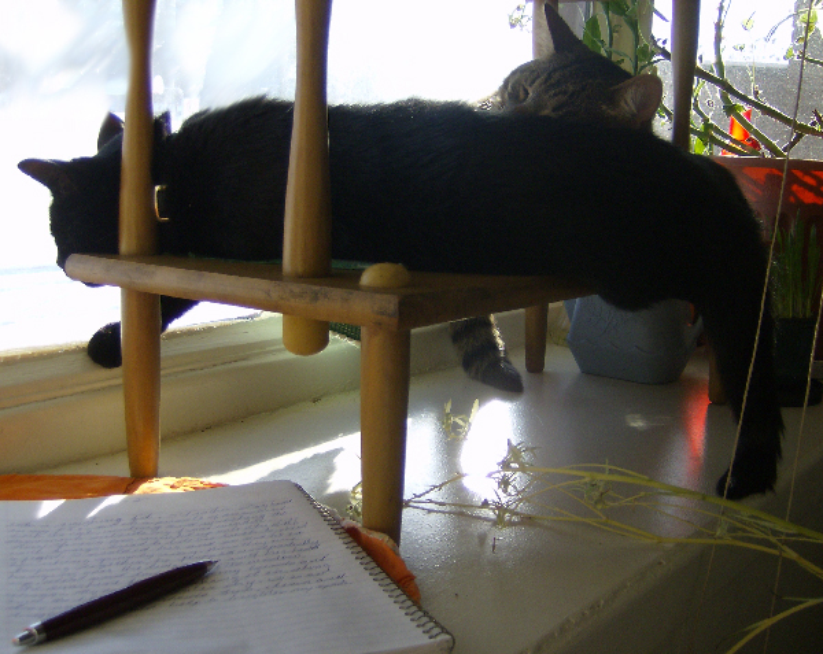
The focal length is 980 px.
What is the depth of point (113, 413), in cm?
89.1
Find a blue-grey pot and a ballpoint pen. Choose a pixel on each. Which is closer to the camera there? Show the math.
Blue-grey pot: pixel (633, 339), depth ~ 110.3 cm
Ballpoint pen: pixel (113, 605), depth ~ 54.9 cm
Compare the depths: 54.9 < 110.3
Answer: ballpoint pen
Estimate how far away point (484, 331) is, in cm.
110.0
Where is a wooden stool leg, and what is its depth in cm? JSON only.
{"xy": [383, 427], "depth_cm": 60.7}
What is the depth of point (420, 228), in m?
0.71
